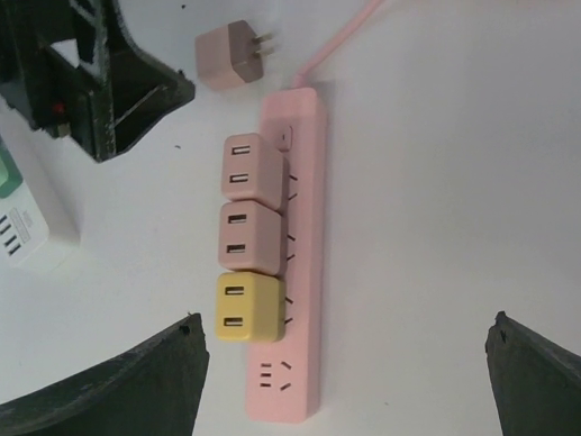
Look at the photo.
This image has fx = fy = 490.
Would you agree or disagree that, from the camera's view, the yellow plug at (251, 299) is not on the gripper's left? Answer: disagree
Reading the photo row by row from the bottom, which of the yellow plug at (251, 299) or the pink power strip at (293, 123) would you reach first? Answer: the yellow plug
